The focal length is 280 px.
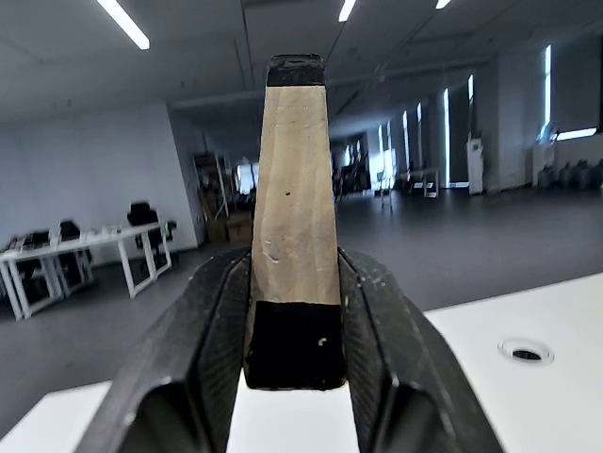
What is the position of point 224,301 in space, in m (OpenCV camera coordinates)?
(-0.019, 0.014, 0.069)

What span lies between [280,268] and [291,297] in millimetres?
10

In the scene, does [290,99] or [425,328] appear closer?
[425,328]

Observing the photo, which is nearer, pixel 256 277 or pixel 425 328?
pixel 425 328

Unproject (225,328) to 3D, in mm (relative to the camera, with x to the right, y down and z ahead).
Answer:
(-18, 21, 68)

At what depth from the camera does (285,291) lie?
9.0 cm

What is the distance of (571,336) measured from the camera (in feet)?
1.227

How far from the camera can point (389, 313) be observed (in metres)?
0.063

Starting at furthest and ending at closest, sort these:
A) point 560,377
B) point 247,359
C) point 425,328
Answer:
point 560,377 > point 247,359 > point 425,328

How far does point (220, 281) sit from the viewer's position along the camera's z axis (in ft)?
0.237

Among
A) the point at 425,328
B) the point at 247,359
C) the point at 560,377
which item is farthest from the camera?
the point at 560,377

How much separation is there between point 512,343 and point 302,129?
0.432 meters

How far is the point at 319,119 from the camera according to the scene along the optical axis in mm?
110

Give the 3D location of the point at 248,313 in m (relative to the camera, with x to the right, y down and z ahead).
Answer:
(-0.017, 0.022, 0.088)

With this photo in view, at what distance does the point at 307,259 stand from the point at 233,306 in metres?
0.029

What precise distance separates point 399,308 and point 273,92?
3.79 inches

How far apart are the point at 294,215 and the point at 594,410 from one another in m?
0.375

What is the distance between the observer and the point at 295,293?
9.0cm

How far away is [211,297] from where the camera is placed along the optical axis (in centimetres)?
6.7

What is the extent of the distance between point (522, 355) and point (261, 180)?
42.4 centimetres

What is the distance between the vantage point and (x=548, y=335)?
384mm

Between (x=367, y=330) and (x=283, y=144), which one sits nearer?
(x=367, y=330)

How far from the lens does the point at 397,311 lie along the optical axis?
63mm
